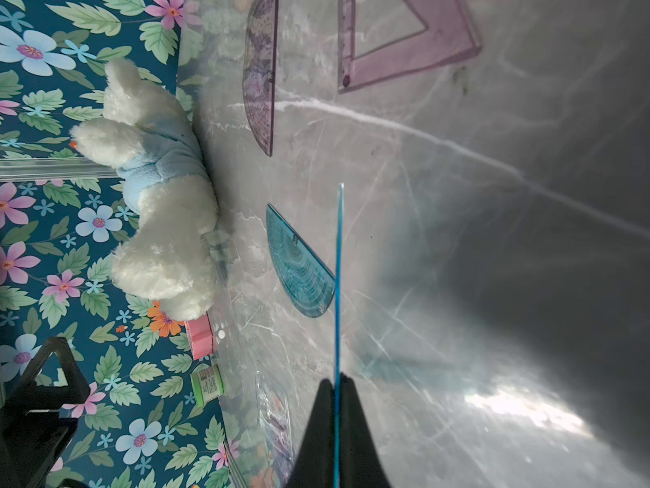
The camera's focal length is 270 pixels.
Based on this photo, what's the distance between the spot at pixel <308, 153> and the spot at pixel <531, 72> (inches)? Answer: Roughly 4.6 inches.
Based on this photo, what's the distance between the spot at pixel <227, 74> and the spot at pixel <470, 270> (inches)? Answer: Roughly 10.6 inches.
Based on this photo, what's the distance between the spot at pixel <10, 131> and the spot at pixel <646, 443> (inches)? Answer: Roughly 33.7 inches.
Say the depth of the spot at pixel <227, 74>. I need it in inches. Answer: Roughly 10.2 inches.
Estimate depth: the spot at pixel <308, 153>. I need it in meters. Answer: Roughly 0.166 meters.
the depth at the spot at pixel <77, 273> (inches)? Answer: Roughly 26.6 inches.
